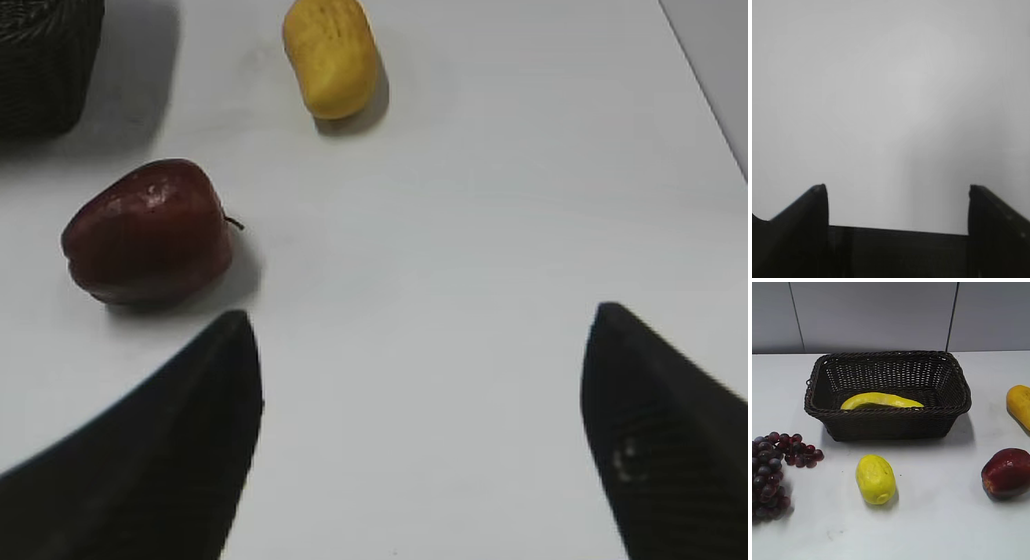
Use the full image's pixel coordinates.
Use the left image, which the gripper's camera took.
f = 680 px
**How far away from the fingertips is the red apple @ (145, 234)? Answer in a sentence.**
The separation between the fingertips and the red apple @ (145, 234) measures 25.6 cm.

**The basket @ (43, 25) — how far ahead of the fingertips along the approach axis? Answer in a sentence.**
Along where the gripper points, the separation between its tips and the basket @ (43, 25) is 28.4 cm.

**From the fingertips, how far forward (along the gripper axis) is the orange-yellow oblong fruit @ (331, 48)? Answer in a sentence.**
Along the tool axis, the orange-yellow oblong fruit @ (331, 48) sits beyond the tool tip by 35.0 cm.

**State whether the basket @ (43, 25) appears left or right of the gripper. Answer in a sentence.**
For alignment with the basket @ (43, 25), the direction of travel is left.

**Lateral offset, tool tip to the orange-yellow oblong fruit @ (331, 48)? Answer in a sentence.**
The TCP must translate sideways to align with the orange-yellow oblong fruit @ (331, 48), by 5.6 cm left.

